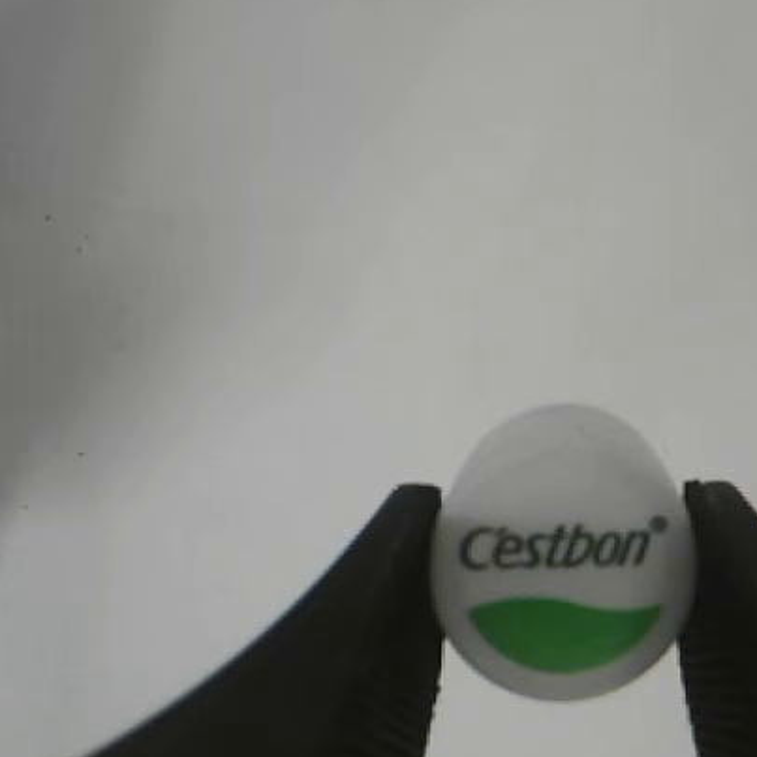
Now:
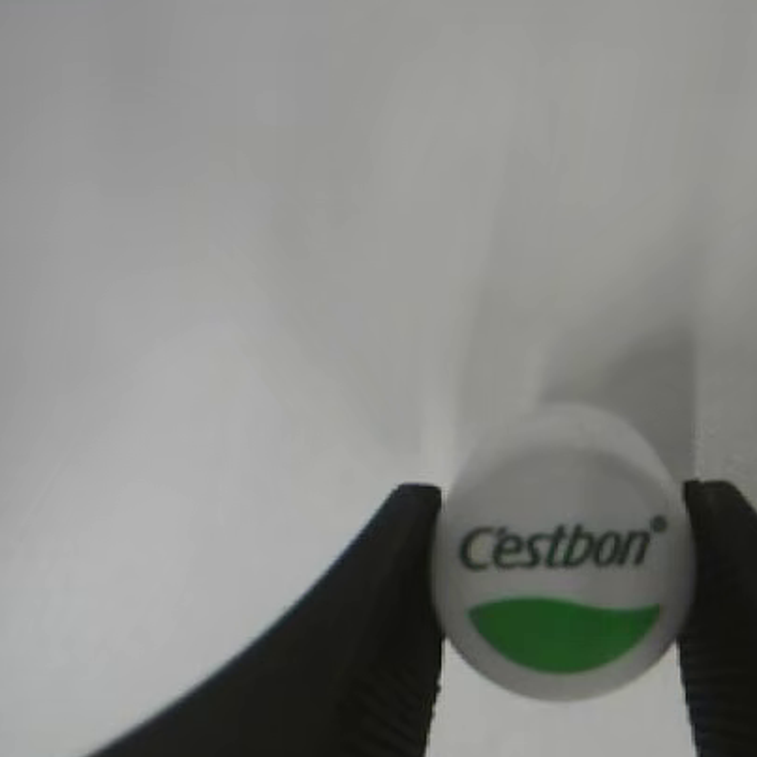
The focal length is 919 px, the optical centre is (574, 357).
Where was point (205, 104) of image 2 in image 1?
[453, 171]
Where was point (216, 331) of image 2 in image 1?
[424, 289]
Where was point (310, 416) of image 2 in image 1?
[465, 344]
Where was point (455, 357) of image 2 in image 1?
[554, 324]
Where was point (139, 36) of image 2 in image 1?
[427, 131]
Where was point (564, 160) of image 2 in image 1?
[633, 234]
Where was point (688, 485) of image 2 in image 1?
on the gripper
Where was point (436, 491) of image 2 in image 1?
on the gripper
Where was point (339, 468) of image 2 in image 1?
[473, 376]
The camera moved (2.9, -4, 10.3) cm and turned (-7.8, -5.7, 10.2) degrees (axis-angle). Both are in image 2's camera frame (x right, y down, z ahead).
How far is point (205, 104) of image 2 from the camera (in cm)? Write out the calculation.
In image 1: (453, 171)
Lens distortion: small
With the camera's turn undone = (453, 171) rotated by (7.8, 5.7, -10.2) degrees = (499, 57)
Shift in x = 499 - 205 = 294 px
Pixels from centre = 499 - 574 = -75 px
Depth = (focal length * move right - pixels from centre * move ahead) / shift = (919 * 2.9 - (-75) * 10.3) / 294 = (2665.1 - (-772.5)) / 294 = 3437.6 / 294 = 11.7 cm
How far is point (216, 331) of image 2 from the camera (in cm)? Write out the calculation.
In image 1: (424, 289)
Lens distortion: small
With the camera's turn undone = (424, 289) rotated by (7.8, 5.7, -10.2) degrees = (494, 183)
Shift in x = 494 - 216 = 278 px
Pixels from centre = 494 - 574 = -80 px
Depth = (focal length * move right - pixels from centre * move ahead) / shift = (919 * 2.9 - (-80) * 10.3) / 278 = (2665.1 - (-824)) / 278 = 3489.1 / 278 = 12.6 cm
